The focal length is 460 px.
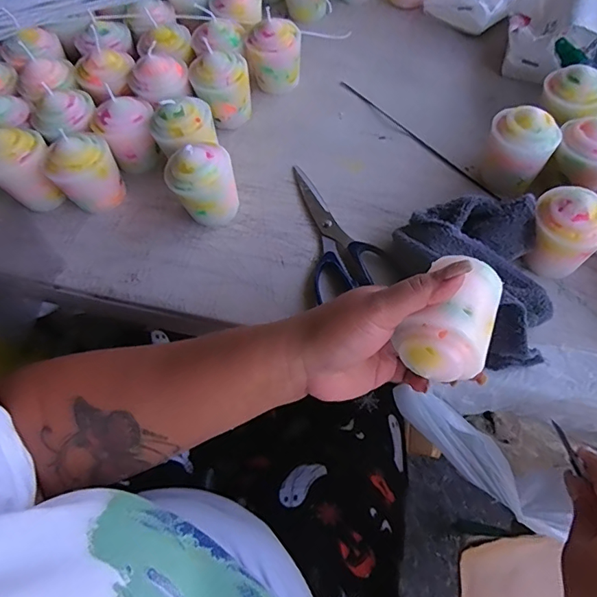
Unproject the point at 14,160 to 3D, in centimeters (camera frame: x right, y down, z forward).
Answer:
(-24.6, -12.0, 40.6)

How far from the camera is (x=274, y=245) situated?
1.372ft

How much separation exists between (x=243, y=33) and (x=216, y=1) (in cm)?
5.2

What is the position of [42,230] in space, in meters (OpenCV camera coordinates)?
(-0.244, -0.065, 0.448)

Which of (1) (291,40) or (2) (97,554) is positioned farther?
(1) (291,40)

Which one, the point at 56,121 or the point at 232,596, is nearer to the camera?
the point at 232,596

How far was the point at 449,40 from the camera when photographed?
0.53 m

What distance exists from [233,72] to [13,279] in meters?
0.28

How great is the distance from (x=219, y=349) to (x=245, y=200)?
0.19 m

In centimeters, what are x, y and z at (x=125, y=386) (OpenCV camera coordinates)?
(-11.0, 5.6, 30.2)

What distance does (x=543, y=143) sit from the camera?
37.2 cm

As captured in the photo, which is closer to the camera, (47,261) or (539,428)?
(47,261)

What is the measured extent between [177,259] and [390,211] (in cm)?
20.3

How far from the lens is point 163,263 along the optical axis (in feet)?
1.39

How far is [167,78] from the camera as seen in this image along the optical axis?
0.44 metres

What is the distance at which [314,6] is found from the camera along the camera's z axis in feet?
1.79

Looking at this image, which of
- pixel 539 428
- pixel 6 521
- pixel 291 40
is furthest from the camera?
pixel 539 428

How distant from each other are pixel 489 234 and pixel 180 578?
1.004 feet

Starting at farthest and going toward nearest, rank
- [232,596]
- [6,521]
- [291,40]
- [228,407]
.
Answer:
[291,40] → [228,407] → [232,596] → [6,521]

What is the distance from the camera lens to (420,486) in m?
1.02

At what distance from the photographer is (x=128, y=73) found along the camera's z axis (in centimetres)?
46.0

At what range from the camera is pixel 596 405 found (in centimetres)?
33.5

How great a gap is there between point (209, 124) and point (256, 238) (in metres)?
0.11
